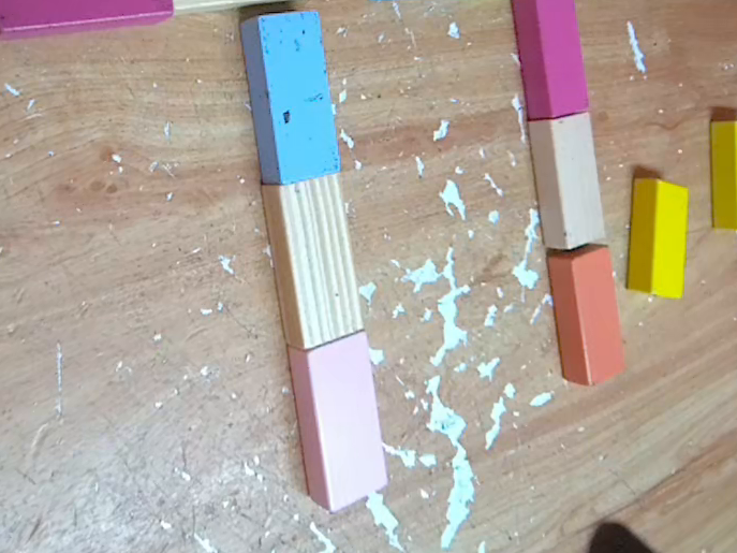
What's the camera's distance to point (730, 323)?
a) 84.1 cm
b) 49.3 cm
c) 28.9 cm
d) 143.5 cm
b
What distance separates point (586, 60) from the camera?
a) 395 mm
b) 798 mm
a
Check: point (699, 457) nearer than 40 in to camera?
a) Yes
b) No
a
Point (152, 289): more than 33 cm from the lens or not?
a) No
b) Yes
a
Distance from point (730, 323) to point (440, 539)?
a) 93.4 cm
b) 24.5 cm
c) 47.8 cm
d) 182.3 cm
b
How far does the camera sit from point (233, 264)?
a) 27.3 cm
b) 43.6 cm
a
